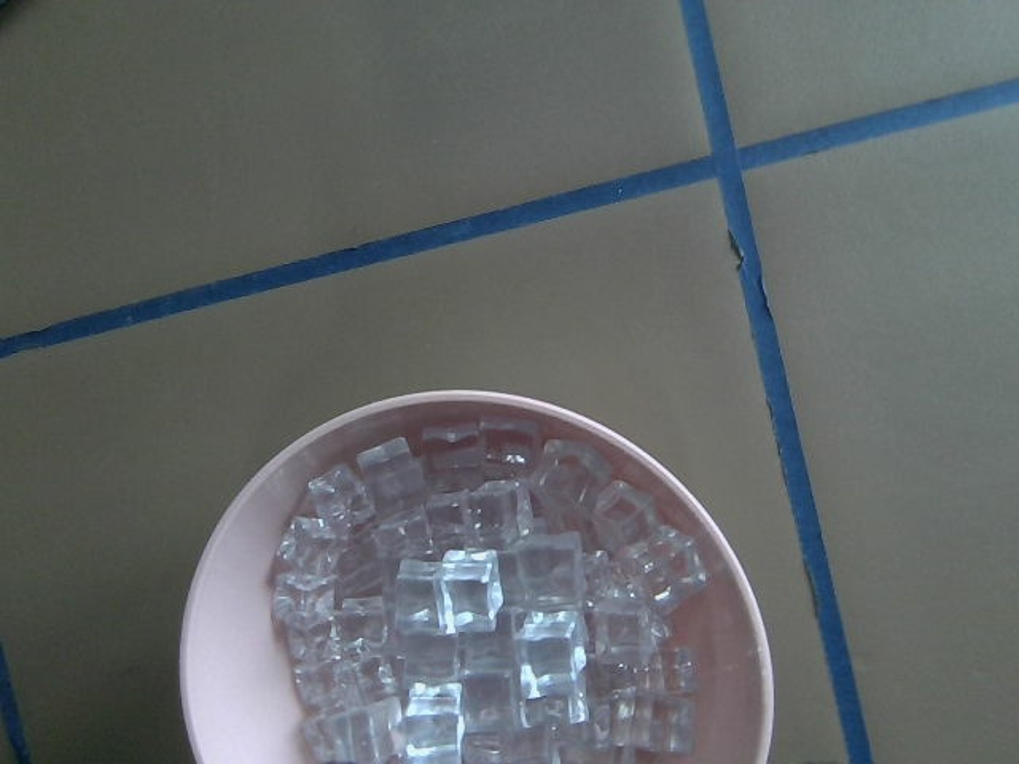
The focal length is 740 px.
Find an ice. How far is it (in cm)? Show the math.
Location: (468, 573)
Opposite edges: (469, 550), (472, 630)
Apparent size = sqrt((472 - 469)^2 + (630 - 550)^2) = 80 px
Physical size ≈ 3.0 cm
Depth = focal length * physical size / apparent size = 740 * 3.0 / 80 = 27.8 cm
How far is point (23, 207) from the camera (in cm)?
36.2
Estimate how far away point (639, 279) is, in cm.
33.1
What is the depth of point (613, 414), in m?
0.335
